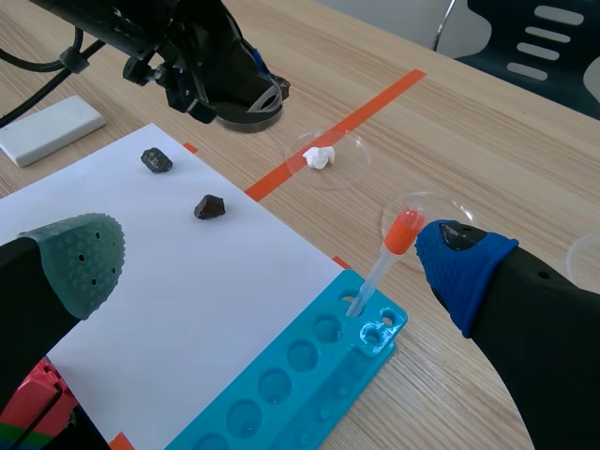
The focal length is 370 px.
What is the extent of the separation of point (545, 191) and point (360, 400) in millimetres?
298

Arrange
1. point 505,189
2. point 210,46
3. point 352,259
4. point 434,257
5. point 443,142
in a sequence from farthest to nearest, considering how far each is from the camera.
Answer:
1. point 443,142
2. point 505,189
3. point 352,259
4. point 210,46
5. point 434,257

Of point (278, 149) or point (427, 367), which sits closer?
point (427, 367)

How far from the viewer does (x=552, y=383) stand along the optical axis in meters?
0.070

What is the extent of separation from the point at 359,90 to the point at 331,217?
0.710 feet

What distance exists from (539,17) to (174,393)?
1.159 metres

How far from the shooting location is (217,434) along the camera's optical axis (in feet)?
0.628

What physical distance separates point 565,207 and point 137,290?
16.64 inches

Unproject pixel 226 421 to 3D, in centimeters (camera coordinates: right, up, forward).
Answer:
(-4.3, -10.7, 19.6)

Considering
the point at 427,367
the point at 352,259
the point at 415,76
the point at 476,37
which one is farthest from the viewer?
the point at 476,37

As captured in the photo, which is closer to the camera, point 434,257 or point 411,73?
point 434,257

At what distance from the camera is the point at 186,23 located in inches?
8.25

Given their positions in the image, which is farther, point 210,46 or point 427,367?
point 427,367

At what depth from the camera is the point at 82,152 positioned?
0.400 meters

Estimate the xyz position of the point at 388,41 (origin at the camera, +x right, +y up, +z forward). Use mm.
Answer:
(128, 281, 563)

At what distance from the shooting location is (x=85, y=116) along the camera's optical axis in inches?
16.29

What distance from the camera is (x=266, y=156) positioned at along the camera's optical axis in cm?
40.6

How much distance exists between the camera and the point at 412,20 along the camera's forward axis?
1166 mm

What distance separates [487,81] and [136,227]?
0.489 m

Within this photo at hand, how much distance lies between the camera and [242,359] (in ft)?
0.905

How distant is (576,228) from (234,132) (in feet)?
1.227

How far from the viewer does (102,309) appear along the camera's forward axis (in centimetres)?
29.4

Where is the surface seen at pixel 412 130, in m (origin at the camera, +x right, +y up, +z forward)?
(0.127, 0.111, 0.439)
